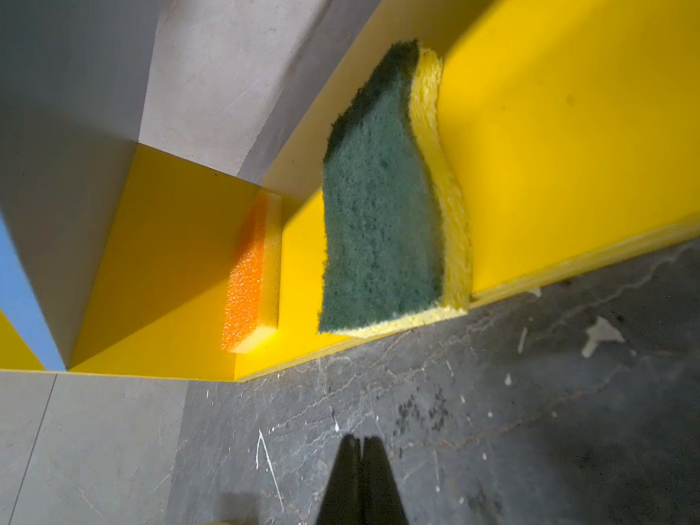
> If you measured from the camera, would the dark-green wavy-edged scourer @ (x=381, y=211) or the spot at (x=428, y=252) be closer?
The spot at (x=428, y=252).
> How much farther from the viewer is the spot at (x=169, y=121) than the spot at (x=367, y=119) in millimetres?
378 mm.
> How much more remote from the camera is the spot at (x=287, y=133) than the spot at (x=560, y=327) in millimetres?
284 mm.
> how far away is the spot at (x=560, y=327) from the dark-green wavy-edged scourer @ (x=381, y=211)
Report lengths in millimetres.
70 mm.
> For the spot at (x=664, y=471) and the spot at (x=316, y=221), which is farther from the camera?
The spot at (x=316, y=221).
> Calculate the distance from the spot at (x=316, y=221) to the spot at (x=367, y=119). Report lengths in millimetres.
96 mm.
